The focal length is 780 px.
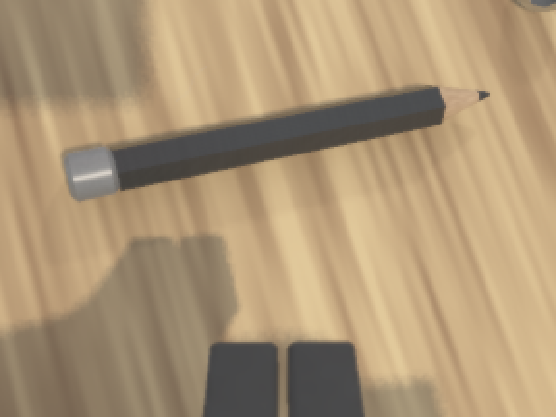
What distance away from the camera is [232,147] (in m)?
0.151

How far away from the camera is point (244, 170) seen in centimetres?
16.0

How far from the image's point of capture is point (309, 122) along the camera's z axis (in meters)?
0.156

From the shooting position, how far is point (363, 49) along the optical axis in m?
0.173

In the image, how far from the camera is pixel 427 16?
17.9cm

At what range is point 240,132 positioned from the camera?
0.500ft

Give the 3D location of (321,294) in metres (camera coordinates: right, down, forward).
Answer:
(0.009, 0.017, 0.155)

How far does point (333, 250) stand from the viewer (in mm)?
158

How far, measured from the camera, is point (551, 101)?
0.583ft

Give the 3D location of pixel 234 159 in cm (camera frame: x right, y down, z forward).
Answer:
(-0.8, -1.0, 15.3)

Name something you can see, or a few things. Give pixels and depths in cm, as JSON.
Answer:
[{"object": "pencil", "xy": [261, 139], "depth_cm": 15.3}]
